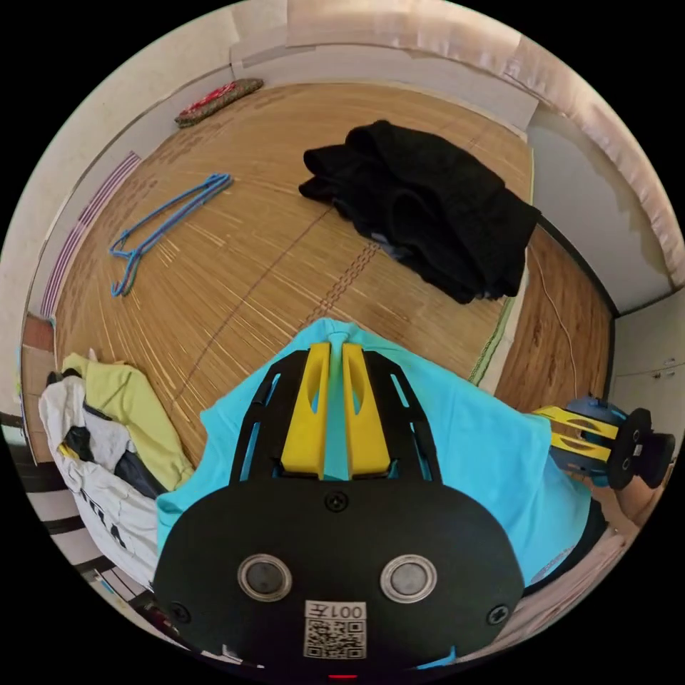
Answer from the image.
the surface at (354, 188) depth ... 23.2 centimetres
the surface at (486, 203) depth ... 18.6 centimetres
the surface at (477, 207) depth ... 18.2 centimetres
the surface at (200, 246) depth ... 29.7 centimetres
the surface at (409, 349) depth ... 23.5 centimetres
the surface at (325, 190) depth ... 26.6 centimetres
